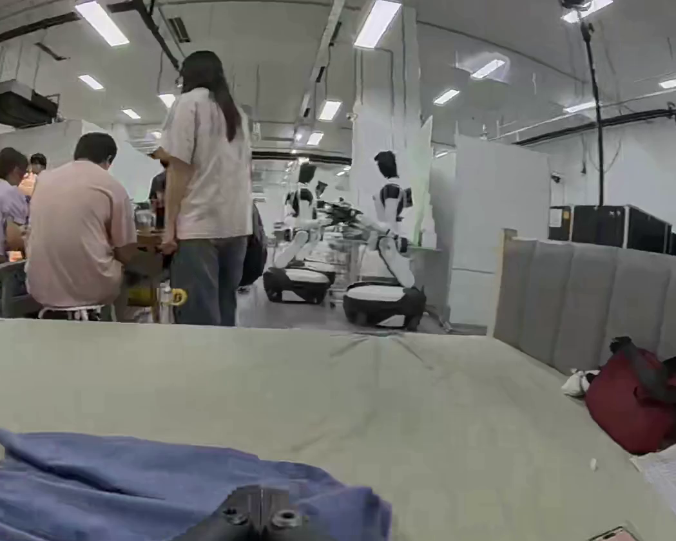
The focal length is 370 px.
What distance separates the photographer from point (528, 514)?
0.345 metres

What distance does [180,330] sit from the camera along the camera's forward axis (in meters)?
0.974

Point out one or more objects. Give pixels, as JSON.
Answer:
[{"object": "dark red bag", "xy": [638, 398]}]

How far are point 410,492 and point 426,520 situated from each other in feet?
0.161

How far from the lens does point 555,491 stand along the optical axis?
0.389m

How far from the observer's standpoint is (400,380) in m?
0.746

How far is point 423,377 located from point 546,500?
16.60 inches

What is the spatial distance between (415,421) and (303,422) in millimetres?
189

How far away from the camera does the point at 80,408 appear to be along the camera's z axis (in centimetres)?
46.1

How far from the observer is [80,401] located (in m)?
0.482

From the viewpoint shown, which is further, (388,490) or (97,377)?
(97,377)

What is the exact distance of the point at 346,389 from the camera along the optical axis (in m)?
0.676

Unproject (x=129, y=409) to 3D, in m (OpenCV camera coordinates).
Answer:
(-0.331, 0.219, 0.488)

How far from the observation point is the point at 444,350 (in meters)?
1.003

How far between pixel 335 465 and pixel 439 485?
138mm

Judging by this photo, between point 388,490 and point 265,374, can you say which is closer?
point 388,490

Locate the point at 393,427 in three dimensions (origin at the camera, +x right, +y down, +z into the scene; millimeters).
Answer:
(95, 244, 544)

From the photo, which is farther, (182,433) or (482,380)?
(482,380)
